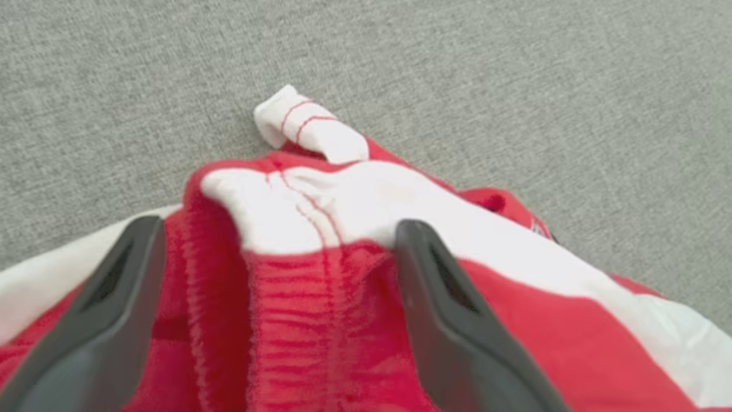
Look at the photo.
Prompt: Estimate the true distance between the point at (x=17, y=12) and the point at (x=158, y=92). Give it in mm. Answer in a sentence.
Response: The distance of the point at (x=17, y=12) from the point at (x=158, y=92) is about 42 mm.

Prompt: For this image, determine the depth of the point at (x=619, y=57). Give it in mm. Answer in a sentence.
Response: The distance from the camera to the point at (x=619, y=57) is 265 mm.

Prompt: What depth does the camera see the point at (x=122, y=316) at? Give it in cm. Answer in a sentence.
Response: The range from the camera to the point at (x=122, y=316) is 8 cm.

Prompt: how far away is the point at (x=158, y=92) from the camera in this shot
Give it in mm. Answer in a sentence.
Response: The point at (x=158, y=92) lies at roughly 152 mm from the camera.

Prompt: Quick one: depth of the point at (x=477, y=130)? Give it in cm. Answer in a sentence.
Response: The point at (x=477, y=130) lies at roughly 21 cm from the camera.

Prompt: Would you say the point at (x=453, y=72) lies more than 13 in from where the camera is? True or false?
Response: false

